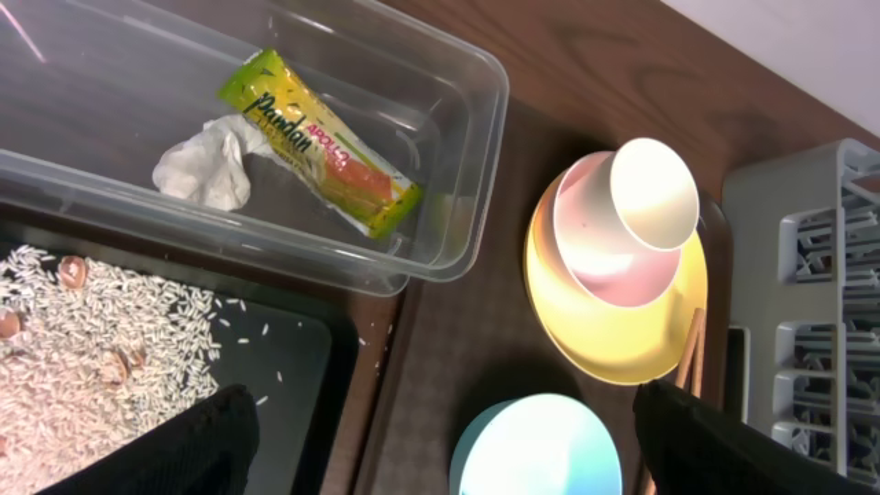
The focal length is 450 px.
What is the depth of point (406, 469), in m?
0.295
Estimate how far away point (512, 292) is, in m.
0.345
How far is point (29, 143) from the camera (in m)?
0.252
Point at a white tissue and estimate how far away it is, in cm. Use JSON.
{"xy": [206, 162], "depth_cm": 25.1}
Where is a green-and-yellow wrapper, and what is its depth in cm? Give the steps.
Pixel: (319, 145)
Opposite edges: (239, 69), (399, 220)
Size in pixels = sqrt((399 - 239)^2 + (220 - 69)^2) = 220 px
Physical size ≈ 13.3 cm
Depth = focal length * physical size / size in pixels = 450 * 13.3 / 220 = 27.2 cm
